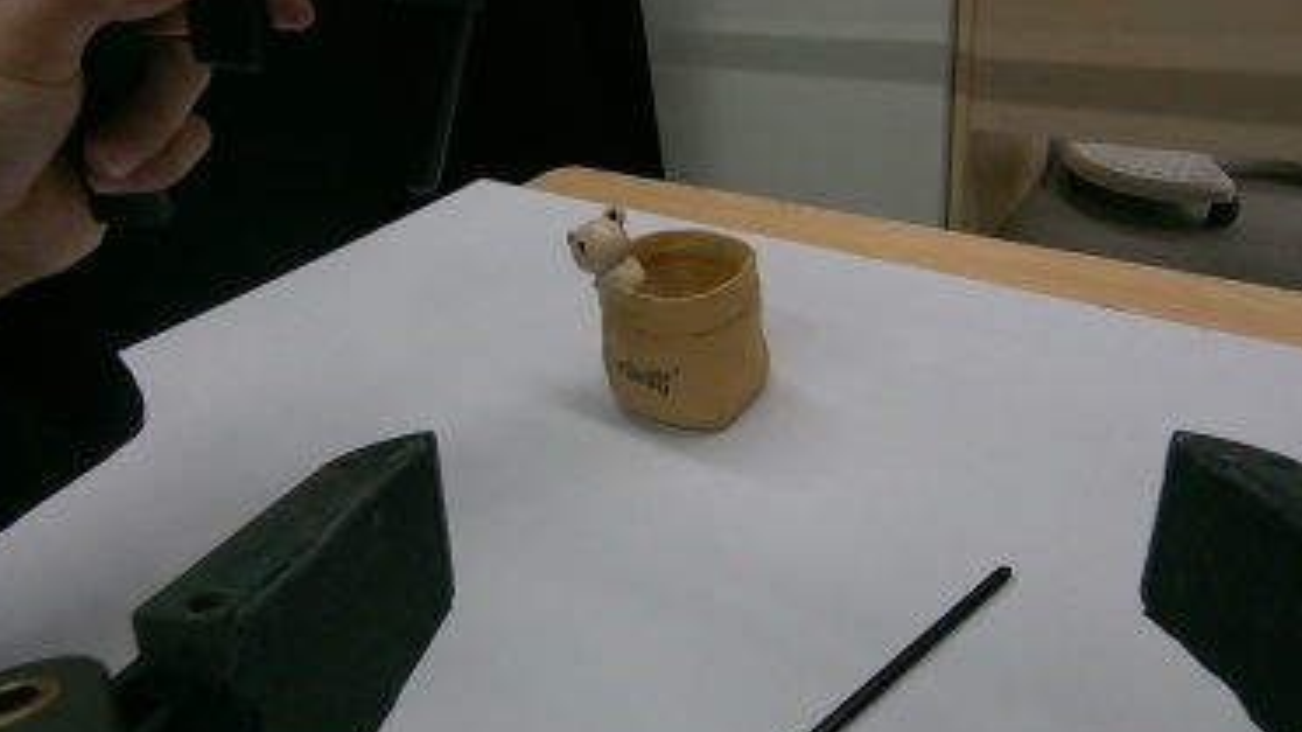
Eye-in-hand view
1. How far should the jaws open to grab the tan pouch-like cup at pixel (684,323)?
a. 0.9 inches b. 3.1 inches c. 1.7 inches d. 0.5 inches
b
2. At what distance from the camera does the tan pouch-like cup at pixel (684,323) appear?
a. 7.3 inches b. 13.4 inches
b
